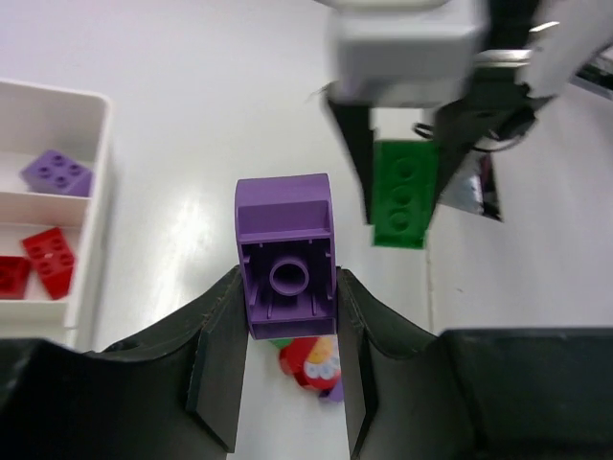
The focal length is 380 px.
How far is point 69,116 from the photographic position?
33.6 cm

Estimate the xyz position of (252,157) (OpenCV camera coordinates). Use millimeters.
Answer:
(-71, -89, 459)

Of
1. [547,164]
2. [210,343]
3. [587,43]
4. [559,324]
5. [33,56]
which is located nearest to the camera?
[210,343]

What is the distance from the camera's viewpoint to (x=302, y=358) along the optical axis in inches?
13.76

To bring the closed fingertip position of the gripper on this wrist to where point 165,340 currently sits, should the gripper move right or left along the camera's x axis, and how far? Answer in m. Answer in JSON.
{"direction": "left", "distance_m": 0.024}

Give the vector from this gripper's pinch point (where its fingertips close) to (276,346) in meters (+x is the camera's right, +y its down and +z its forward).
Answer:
(-0.027, 0.096, 0.222)

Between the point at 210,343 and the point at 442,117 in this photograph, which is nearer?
the point at 210,343

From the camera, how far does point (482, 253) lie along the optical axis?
1.686 feet

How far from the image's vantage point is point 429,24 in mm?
103

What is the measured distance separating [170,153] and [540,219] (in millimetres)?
548

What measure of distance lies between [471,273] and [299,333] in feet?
1.35

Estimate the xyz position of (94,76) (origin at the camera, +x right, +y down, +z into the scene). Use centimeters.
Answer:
(-25.2, -18.0, 43.3)

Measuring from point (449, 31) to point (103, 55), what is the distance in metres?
0.48

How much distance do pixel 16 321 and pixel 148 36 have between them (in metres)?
0.37

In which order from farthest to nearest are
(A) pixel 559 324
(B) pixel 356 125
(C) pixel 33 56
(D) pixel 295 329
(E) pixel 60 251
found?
(A) pixel 559 324 → (C) pixel 33 56 → (E) pixel 60 251 → (B) pixel 356 125 → (D) pixel 295 329

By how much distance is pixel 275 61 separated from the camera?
0.54 meters

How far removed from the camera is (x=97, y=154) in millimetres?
381

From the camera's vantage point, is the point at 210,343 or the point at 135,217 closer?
the point at 210,343

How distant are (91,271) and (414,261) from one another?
354mm

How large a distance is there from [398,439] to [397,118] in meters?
0.57

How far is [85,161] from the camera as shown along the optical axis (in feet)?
1.27

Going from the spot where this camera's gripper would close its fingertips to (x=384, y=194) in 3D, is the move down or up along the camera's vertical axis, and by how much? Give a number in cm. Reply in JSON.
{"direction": "up", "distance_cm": 4.0}

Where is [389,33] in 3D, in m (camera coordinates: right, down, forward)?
(0.023, -0.057, 0.107)

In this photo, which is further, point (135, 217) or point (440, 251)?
point (440, 251)

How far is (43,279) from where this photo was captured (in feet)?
1.02

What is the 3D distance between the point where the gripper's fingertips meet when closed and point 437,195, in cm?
12.2

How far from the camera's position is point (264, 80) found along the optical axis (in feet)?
1.70
